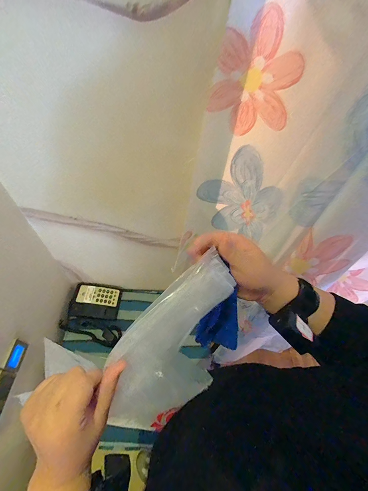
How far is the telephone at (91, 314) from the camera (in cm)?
106.9
